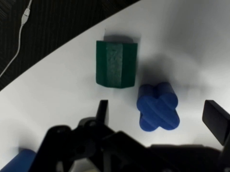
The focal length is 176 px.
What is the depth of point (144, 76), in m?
0.19
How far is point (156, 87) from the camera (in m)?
0.19
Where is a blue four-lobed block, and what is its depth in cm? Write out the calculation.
Location: (158, 110)
Opposite edges: (137, 109), (177, 105)
Apparent span = √((177 - 137)² + (109 - 105)²) = 40 px
Physical span ≈ 3.6 cm
Distance from the camera = focal length · physical span / apparent span = 176 · 3.6 / 40 = 15.8 cm
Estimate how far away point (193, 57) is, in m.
0.18
